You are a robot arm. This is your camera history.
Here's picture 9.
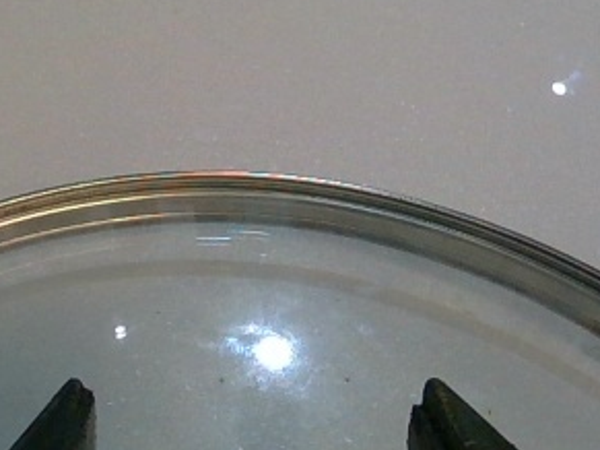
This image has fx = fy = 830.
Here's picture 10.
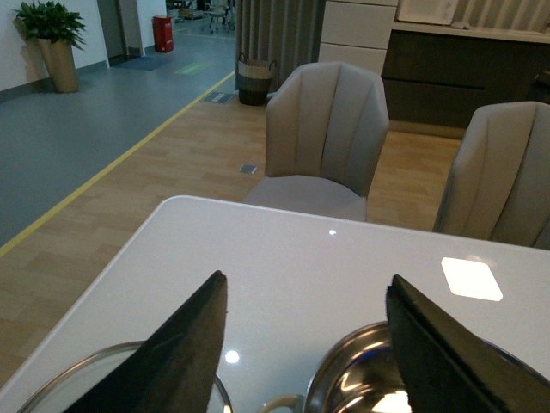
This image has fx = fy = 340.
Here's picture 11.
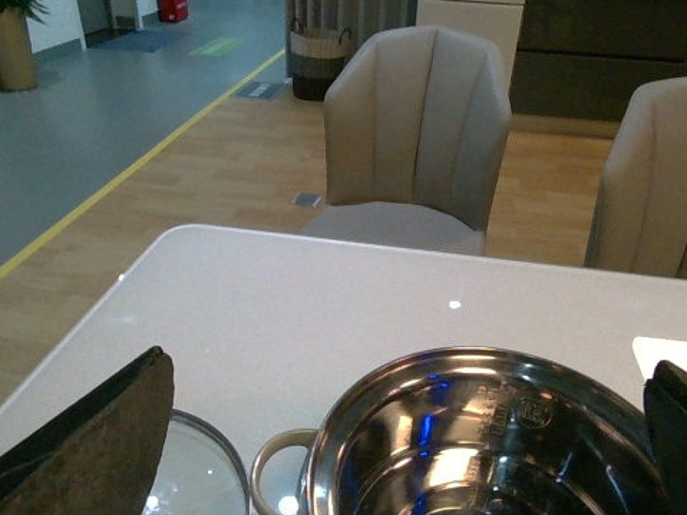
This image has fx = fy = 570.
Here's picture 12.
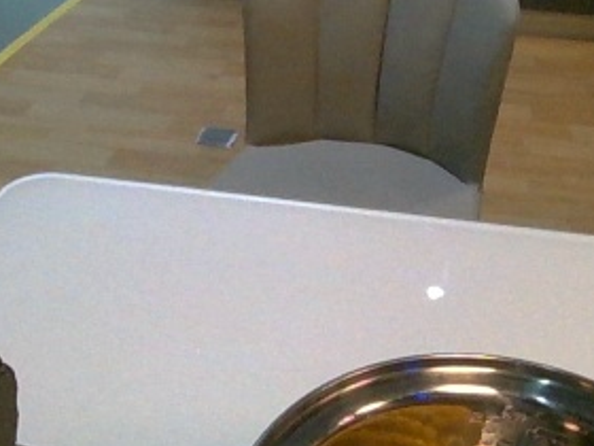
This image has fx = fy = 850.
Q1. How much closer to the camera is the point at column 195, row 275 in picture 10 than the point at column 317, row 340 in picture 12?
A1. 9.7 cm.

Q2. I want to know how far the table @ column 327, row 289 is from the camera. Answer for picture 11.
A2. Approx. 75.3 cm.

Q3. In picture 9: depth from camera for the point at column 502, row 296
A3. Approx. 16.8 cm.

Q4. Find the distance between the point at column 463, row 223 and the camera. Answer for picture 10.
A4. Approx. 108.1 cm.

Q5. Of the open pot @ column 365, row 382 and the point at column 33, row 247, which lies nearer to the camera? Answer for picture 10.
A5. The open pot @ column 365, row 382.

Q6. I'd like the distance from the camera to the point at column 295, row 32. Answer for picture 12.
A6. Approx. 151.5 cm.

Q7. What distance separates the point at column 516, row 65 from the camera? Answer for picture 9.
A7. Approx. 23.8 cm.

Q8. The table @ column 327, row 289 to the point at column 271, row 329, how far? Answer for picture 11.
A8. Approx. 10.5 cm.

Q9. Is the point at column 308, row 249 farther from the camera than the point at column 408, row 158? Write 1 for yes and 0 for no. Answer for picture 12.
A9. 0

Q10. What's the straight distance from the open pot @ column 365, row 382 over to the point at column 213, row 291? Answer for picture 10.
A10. Approx. 29.1 cm.

